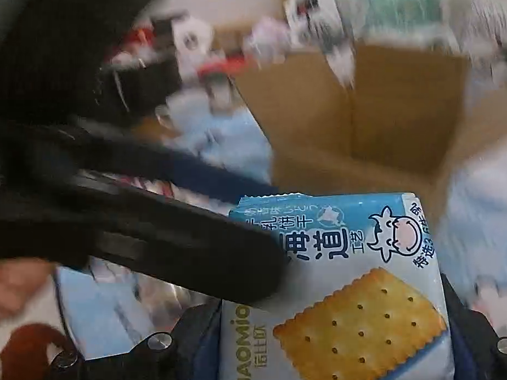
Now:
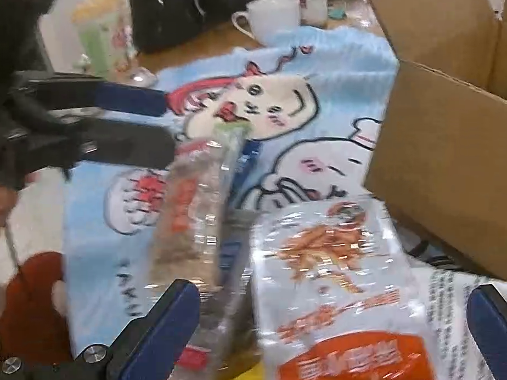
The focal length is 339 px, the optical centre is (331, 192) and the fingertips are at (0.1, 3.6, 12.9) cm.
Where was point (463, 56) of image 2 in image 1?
[324, 130]
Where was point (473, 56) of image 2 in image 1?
[333, 127]
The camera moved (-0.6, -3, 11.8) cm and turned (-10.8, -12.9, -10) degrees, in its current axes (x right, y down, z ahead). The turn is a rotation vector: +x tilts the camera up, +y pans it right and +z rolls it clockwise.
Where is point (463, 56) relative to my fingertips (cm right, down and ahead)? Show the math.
In image 1: (324, 130)
Lens distortion: too large to triangulate
Depth by eye: about 21.3 cm
Right of the camera: about 9.4 cm
Down from the camera: about -9.6 cm
Offset = (right, down, depth) - fingertips = (9.4, -9.6, 21.3) - (0.1, 3.6, 12.9) = (9.3, -13.2, 8.4) cm
Would closing now pinch that exact spot? no
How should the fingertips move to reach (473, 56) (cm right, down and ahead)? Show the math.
In image 1: (333, 127)
Lens distortion: too large to triangulate
Depth by eye: about 22.4 cm
Right of the camera: about 10.7 cm
Down from the camera: about -10.2 cm
Offset = (right, down, depth) - fingertips = (10.7, -10.2, 22.4) - (0.1, 3.6, 12.9) = (10.6, -13.8, 9.5) cm
Would closing now pinch that exact spot? no
